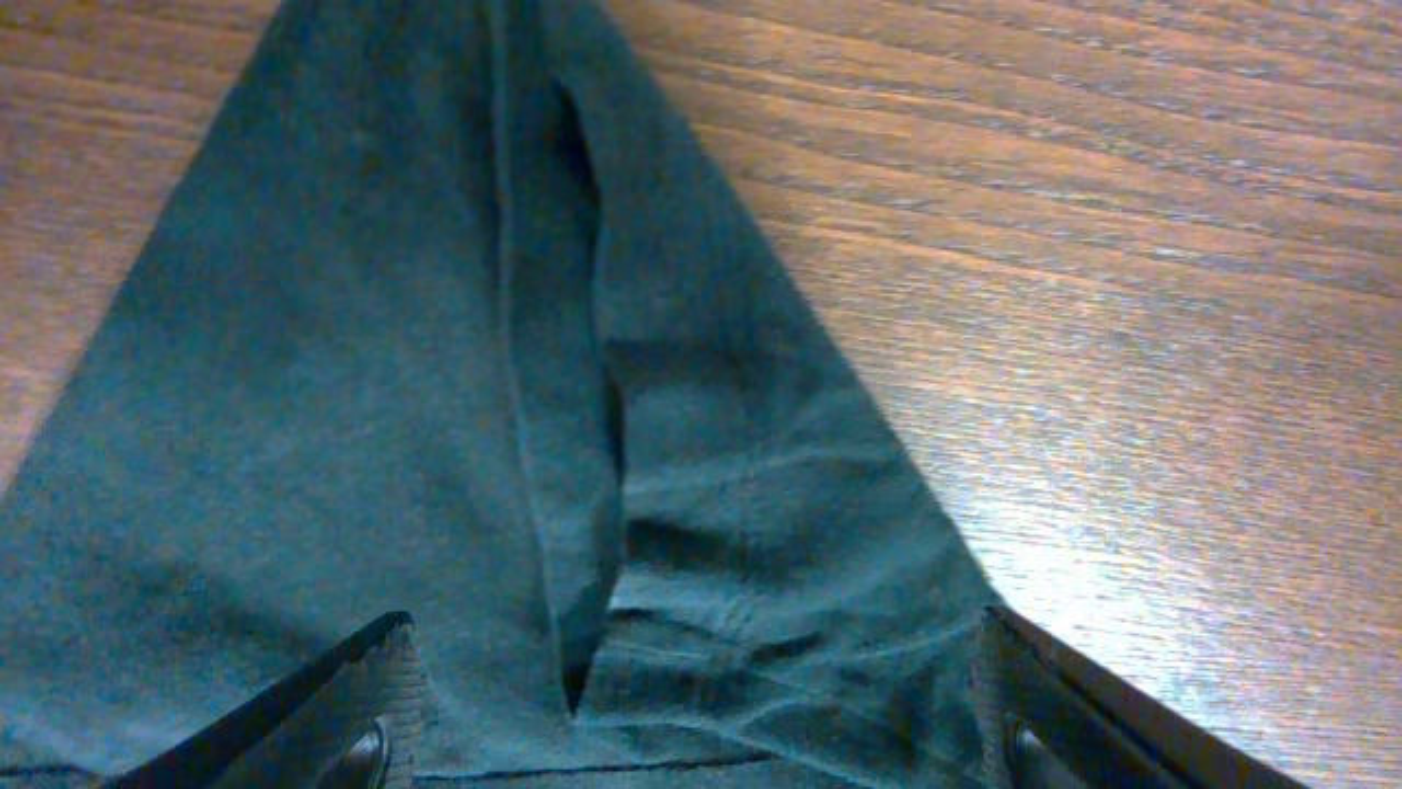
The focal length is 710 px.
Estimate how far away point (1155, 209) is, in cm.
13.2
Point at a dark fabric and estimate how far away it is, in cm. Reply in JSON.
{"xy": [465, 395], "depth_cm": 13.6}
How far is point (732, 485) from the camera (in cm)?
13.7
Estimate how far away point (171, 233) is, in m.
0.129
